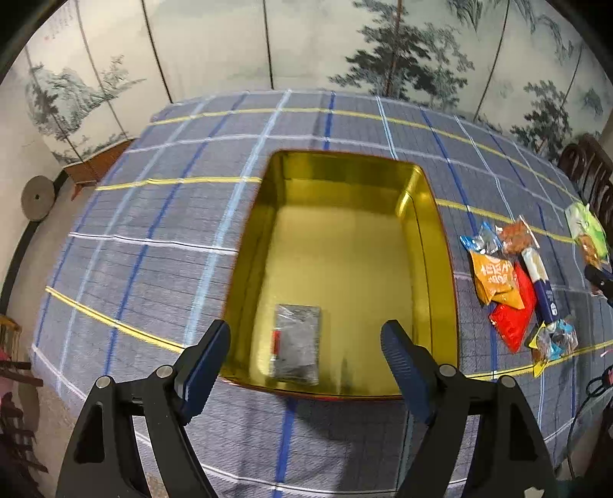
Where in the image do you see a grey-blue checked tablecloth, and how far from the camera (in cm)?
[161, 238], 25.0 cm

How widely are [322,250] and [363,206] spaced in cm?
7.9

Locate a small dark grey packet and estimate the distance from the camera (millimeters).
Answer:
[297, 343], 165 millimeters

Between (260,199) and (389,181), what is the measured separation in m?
0.155

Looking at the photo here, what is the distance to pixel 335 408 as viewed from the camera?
166mm

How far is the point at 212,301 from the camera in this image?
0.696 feet

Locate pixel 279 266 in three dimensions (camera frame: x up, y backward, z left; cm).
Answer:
(-0.6, -23.0, 2.5)

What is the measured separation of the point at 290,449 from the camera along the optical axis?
0.485 feet

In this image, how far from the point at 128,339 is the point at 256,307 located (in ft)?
0.492

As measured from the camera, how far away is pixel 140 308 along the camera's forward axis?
0.679ft

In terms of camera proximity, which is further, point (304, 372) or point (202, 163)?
point (202, 163)

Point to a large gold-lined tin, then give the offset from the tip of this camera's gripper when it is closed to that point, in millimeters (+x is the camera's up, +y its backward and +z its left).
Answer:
(345, 169), offset (142, -129, -47)

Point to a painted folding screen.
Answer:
(345, 50)

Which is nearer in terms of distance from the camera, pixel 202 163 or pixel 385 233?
pixel 385 233

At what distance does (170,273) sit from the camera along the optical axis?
0.227 metres

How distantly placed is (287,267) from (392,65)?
36.89 inches

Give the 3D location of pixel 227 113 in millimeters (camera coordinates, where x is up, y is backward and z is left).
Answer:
(305, -400, 162)

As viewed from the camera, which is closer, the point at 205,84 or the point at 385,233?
the point at 385,233

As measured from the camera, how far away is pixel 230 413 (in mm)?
162

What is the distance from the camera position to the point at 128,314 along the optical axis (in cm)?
20.3

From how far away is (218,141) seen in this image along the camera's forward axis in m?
0.346
